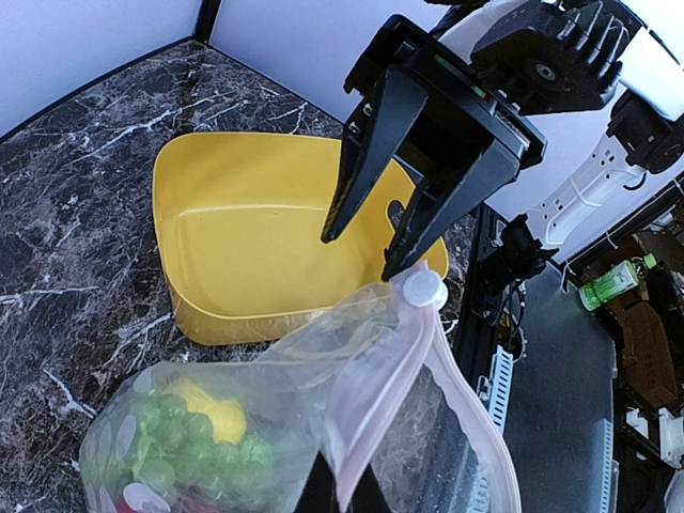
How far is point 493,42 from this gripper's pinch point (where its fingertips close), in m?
0.137

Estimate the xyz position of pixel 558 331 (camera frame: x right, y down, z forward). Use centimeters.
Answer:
(45.9, 15.0, 64.1)

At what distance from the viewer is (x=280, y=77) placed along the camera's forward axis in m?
0.710

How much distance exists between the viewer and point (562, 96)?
0.321ft

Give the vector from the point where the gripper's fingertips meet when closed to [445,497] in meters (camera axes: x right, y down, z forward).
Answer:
(0.135, 0.240, 0.279)

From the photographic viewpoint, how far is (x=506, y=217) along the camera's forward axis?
762 mm

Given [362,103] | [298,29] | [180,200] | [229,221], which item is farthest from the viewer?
[298,29]

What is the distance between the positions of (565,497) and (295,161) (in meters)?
0.679

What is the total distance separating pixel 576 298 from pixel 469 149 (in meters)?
0.788

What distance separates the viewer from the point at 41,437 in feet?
0.772

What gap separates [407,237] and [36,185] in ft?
1.484

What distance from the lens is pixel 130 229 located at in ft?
1.268

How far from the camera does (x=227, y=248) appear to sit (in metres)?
0.429

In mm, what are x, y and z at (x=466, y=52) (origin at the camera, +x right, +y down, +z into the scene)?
(67, -103, 156)

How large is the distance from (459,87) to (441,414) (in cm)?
41.2

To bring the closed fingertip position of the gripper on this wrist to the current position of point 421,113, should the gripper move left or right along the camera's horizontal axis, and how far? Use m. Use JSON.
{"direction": "right", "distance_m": 0.041}

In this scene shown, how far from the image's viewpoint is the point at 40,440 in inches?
9.18

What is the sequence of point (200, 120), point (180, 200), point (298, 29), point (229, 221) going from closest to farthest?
point (180, 200)
point (229, 221)
point (200, 120)
point (298, 29)

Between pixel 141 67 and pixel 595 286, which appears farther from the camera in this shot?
pixel 595 286

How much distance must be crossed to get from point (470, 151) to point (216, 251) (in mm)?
331

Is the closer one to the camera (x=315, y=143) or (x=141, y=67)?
(x=315, y=143)

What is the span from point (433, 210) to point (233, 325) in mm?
207

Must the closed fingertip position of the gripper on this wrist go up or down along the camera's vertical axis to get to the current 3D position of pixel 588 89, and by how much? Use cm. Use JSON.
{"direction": "up", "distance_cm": 10.4}

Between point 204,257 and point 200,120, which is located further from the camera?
point 200,120

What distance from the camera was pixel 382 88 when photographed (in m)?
0.140

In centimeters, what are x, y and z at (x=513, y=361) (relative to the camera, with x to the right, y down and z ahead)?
(29.7, 17.0, 53.9)

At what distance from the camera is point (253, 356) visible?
37.5 centimetres
